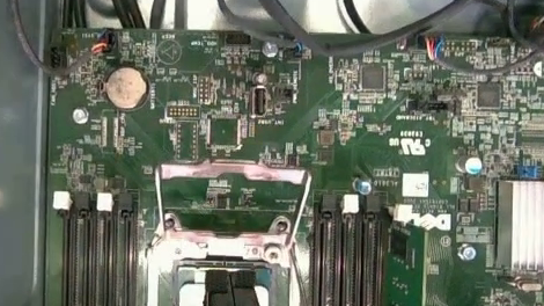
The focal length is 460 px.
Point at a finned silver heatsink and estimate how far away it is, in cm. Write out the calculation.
Pixel: (537, 211)
Endpoints: (537, 181), (537, 270)
Size in pixels = 270 - 181 = 89 px
True size: about 4.2 cm
Distance from the camera = focal length * true size / size in pixels = 460 * 4.2 / 89 = 21.7 cm
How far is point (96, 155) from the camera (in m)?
0.231
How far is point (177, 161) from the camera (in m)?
0.225
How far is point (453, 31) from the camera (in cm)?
23.9
